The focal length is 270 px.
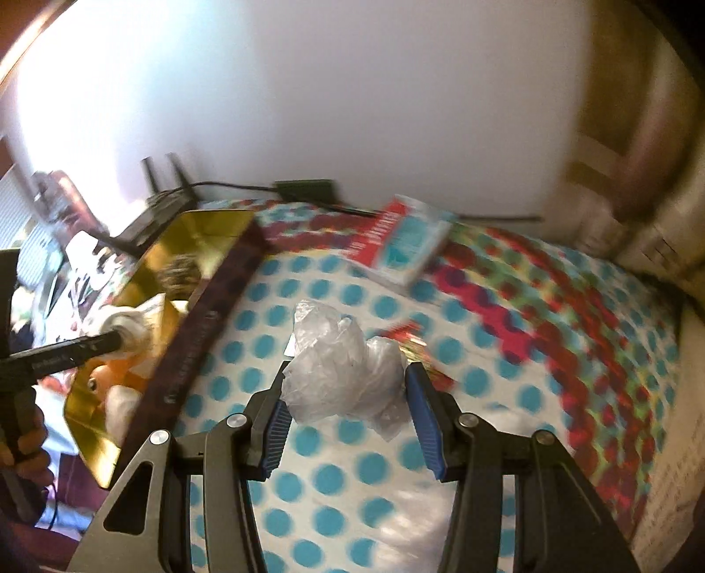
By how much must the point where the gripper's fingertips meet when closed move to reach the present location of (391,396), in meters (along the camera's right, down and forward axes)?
(0.016, 0.005, -0.017)

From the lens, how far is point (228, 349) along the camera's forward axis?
0.790ft

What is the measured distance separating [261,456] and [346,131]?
0.310 meters

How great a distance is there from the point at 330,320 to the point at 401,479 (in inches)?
5.18

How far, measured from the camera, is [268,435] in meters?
0.073

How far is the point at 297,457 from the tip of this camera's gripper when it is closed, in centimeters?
10.2

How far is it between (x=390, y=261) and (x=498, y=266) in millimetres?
113

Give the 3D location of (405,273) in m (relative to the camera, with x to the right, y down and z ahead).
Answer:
(0.047, -0.023, 0.233)

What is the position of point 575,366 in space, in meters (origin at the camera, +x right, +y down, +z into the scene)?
(0.190, 0.056, 0.167)

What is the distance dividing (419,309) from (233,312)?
18.6 centimetres

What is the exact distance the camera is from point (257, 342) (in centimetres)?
24.0

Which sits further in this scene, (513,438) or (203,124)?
(203,124)

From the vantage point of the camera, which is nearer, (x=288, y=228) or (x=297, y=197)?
(x=288, y=228)

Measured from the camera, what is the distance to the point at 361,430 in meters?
0.181

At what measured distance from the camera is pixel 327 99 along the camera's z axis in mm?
236

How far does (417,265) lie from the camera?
235 mm

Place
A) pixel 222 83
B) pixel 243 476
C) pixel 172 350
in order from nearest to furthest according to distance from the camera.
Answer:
1. pixel 243 476
2. pixel 172 350
3. pixel 222 83

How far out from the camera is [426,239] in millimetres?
246

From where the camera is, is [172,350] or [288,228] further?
[288,228]

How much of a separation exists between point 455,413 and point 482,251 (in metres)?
0.223

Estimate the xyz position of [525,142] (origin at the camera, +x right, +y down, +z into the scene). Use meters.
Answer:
(0.169, -0.153, 0.191)

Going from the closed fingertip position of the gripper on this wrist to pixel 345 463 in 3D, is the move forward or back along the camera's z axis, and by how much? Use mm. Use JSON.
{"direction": "forward", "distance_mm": 39}

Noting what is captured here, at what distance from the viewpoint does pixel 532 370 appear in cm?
17.8

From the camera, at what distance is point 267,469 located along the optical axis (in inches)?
2.57

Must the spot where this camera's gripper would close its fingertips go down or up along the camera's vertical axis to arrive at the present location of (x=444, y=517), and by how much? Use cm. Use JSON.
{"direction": "down", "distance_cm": 8.9}

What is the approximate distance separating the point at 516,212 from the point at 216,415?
36.8 centimetres

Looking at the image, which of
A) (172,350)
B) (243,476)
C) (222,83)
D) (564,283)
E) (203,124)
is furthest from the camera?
(203,124)
